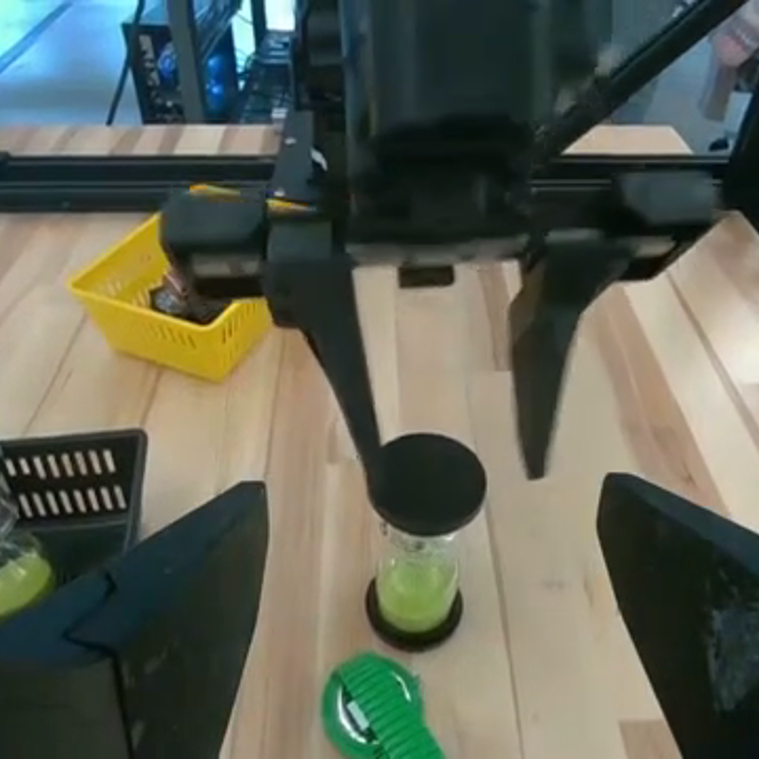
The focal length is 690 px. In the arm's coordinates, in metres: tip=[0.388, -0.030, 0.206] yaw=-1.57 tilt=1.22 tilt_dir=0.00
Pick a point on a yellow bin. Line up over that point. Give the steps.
Yellow bin: at (199, 348)
Going straight down, the gripper lands: below the image
Error right in the image ≈ -0.124 m
Error up in the image ≈ 0.264 m
Image right, in the arm's axes = (cos(yaw), sin(yaw)) = (cos(-1.57), sin(-1.57)) = (0.001, -1.000)
Image up, in the arm's axes = (-sin(yaw), cos(yaw)) = (1.000, 0.001)
Move = error right × image right + error up × image up = -0.124 × (0.001, -1.000) + 0.264 × (1.000, 0.001) = (0.264, 0.124) m
Target = tip + move = (0.388, -0.030) + (0.264, 0.124) = (0.652, 0.094) m
Distance to move = √(0.264² + 0.124²) = 0.292 m
Lined up before the move (within 0.02 m)? 0.292 ≥ 0.02, so no
